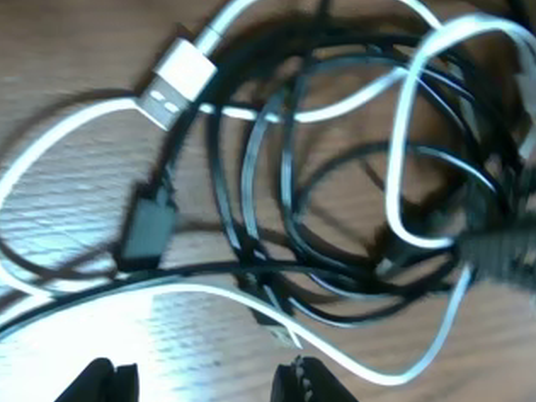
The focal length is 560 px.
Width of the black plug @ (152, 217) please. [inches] Just about 0.7 inches.
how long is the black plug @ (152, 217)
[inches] My estimate is 1.3 inches.
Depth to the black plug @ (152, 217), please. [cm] Estimated at 18.4 centimeters.
